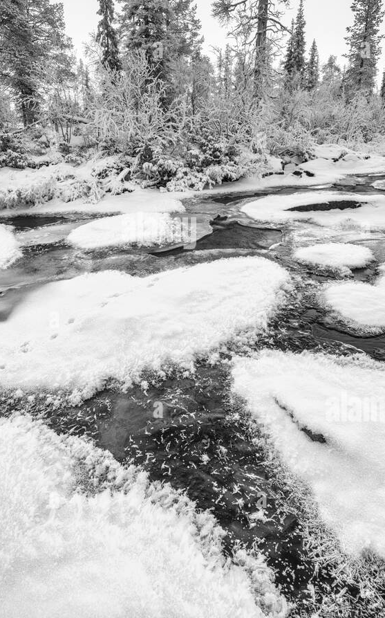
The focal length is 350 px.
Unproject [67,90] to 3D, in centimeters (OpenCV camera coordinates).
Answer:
(-583, -1021, 1472)

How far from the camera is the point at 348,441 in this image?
275 centimetres

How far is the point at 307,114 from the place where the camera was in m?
18.0

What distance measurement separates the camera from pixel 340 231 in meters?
7.75

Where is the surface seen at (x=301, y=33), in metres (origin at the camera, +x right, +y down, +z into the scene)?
(10.54, -26.61, 31.83)

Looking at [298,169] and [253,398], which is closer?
[253,398]

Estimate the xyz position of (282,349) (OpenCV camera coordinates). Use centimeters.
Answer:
(91, 39, 384)

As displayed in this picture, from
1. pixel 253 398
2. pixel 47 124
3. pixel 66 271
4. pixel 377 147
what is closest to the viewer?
pixel 253 398

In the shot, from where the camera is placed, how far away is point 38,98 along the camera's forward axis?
50.5ft

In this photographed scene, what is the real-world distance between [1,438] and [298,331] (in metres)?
3.11

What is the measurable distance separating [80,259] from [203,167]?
8.85m

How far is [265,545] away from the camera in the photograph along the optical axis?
86.7 inches

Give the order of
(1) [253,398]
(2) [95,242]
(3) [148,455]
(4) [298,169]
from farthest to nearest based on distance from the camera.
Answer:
(4) [298,169]
(2) [95,242]
(1) [253,398]
(3) [148,455]

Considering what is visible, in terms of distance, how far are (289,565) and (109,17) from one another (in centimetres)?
2544

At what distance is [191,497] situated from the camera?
2427 millimetres

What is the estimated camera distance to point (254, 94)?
14123 mm

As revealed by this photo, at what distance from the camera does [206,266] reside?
5671 millimetres

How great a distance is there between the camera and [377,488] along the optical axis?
96.9 inches

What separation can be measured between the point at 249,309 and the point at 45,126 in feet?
63.2

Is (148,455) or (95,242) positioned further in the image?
(95,242)

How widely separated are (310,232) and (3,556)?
24.3 ft

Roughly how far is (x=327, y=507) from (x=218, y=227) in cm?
664
